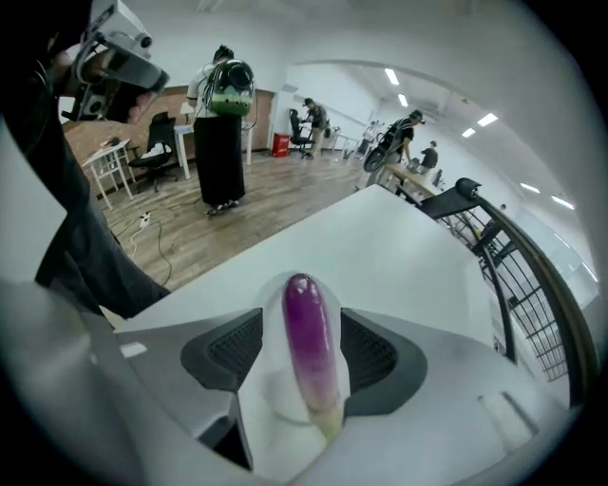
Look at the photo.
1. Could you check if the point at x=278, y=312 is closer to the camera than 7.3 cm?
No.
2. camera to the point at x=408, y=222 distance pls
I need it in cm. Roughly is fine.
45 cm.
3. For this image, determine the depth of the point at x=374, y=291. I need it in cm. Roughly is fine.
23 cm.
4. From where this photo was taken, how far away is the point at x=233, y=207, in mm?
1537 mm.
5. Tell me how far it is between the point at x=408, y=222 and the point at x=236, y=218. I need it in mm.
1479 mm.
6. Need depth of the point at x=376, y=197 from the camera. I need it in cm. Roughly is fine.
51 cm.
